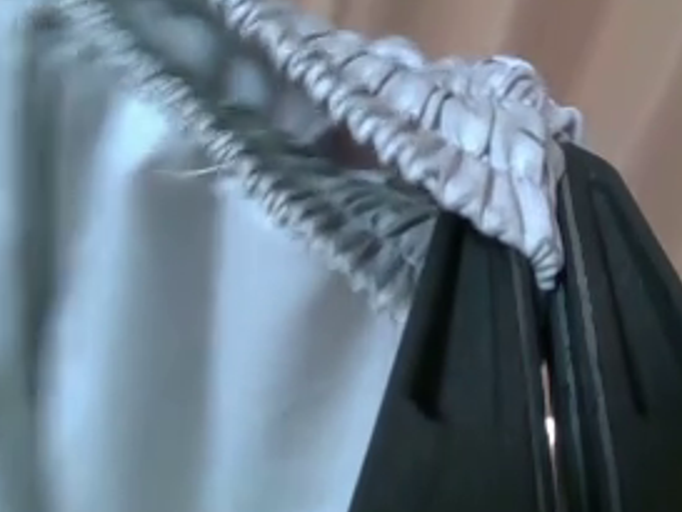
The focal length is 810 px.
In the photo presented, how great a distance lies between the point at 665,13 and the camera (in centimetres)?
74.9

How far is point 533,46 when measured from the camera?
0.824m

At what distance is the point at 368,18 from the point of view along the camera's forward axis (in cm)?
90.8

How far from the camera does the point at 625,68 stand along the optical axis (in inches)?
31.85

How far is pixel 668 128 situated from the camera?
2.689 ft
